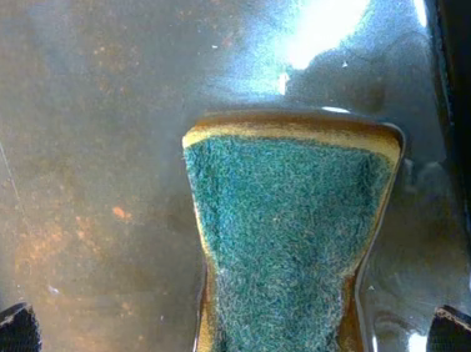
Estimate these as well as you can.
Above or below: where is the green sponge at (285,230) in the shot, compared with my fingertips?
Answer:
Above.
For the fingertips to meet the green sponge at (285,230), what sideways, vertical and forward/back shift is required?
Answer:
1.4 centimeters right, then 1.7 centimeters up, then 1.5 centimeters forward.
